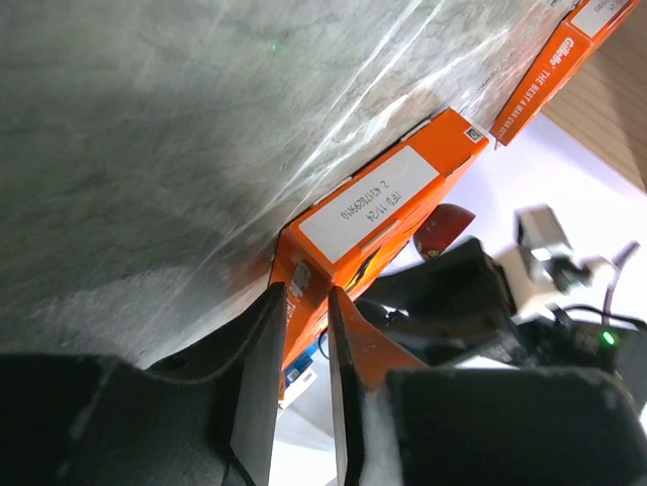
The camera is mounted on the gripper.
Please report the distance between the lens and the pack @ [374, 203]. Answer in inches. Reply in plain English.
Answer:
In camera coordinates, the pack @ [374, 203] has a depth of 5.7 in.
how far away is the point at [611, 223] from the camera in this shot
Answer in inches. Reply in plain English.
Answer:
Measured from the camera, the point at [611, 223] is 28.5 in away.
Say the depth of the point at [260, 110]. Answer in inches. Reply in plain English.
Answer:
From the lens, the point at [260, 110] is about 2.8 in away.
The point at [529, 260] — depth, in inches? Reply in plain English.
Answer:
In this image, the depth of the point at [529, 260] is roughly 11.3 in.
